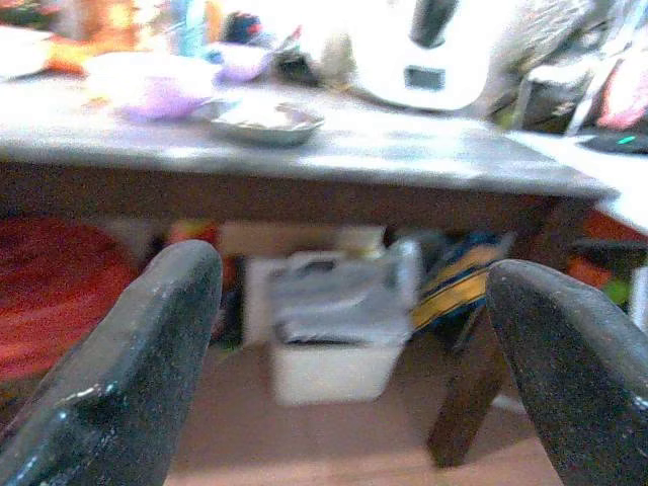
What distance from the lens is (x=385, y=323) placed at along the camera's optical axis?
0.938 metres

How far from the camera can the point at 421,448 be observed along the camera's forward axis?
37.45 inches

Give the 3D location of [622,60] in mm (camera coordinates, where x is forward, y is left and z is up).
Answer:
(809, -583, 362)

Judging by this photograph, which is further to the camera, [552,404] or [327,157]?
[327,157]

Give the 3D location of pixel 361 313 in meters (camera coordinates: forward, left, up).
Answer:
(0.954, -0.081, -0.162)

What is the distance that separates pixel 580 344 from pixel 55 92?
0.687m

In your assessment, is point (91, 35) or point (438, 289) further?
point (438, 289)

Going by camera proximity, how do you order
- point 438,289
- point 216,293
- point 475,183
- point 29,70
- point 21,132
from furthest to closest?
point 438,289 → point 29,70 → point 475,183 → point 21,132 → point 216,293

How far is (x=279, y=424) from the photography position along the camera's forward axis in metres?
0.962

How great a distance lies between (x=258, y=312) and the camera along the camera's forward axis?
3.593ft

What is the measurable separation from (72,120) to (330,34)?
0.697m

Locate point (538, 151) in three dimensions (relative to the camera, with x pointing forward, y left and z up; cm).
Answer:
(66.7, -34.3, 14.9)

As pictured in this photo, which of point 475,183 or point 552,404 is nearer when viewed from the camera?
point 552,404

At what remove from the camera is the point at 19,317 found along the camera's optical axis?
54.8 centimetres

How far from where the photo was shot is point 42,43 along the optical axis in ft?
2.008

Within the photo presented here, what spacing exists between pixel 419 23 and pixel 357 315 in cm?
62.9

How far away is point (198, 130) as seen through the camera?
492 mm

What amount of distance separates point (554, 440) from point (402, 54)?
870 mm

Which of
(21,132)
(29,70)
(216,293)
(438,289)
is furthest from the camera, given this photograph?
(438,289)

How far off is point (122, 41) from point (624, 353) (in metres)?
0.999

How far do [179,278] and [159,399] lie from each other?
0.021 metres

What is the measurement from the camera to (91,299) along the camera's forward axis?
614 mm

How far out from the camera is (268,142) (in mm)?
462
